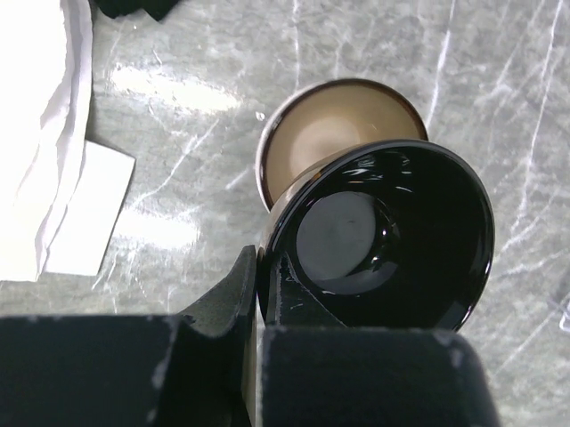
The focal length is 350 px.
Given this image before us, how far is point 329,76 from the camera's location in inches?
11.23

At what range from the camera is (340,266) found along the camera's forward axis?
195 mm

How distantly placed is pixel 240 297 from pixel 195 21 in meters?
0.25

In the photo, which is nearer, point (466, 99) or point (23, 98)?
point (23, 98)

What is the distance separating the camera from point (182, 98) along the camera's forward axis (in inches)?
10.84

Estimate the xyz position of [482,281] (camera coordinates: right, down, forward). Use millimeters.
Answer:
(94, 31, 164)

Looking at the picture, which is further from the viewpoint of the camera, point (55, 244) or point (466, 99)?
point (466, 99)

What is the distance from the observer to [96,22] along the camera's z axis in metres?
0.25

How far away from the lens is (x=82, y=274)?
11.47 inches

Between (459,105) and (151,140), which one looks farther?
(459,105)

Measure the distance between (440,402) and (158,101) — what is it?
0.29 metres

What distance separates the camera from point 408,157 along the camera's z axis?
0.15m

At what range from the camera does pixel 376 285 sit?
0.20m

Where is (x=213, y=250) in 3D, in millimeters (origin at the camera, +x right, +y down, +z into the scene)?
(-63, 31, 311)

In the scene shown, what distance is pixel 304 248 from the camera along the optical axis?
0.607ft

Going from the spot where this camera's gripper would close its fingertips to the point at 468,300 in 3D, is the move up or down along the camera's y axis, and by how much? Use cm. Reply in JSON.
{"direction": "down", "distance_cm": 2.3}

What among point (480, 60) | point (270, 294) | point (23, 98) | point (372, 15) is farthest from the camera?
point (480, 60)

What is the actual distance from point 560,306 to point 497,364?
0.306 feet

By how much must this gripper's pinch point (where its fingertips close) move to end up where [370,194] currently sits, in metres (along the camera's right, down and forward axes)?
(0.052, -0.029, 0.036)

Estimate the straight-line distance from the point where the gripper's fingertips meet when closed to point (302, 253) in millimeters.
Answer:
40

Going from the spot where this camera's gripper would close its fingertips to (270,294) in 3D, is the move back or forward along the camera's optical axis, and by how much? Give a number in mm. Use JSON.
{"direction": "back", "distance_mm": 55}

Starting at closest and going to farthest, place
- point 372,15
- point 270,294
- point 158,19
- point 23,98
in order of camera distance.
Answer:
point 270,294, point 23,98, point 158,19, point 372,15

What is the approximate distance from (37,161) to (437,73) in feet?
1.05

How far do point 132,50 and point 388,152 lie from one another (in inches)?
8.70

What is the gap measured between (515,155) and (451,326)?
235mm

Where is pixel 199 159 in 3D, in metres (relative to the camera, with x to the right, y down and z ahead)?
(-0.070, -0.047, 0.289)

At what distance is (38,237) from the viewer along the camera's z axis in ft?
0.85
